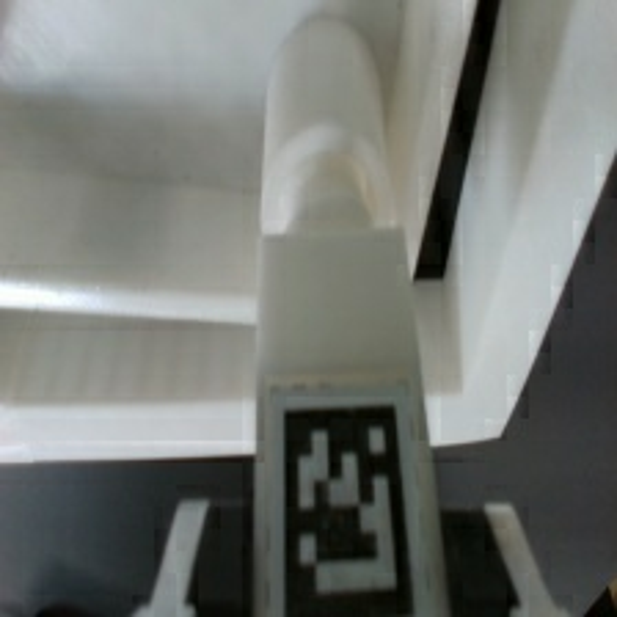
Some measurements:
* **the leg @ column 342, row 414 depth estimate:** 7.5 cm
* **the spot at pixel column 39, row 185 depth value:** 13.1 cm
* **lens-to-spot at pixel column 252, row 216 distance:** 13.5 cm
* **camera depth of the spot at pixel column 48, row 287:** 12.0 cm
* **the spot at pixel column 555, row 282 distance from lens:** 12.2 cm
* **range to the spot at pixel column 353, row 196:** 8.9 cm
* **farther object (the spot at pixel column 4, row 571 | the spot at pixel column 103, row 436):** The spot at pixel column 4, row 571
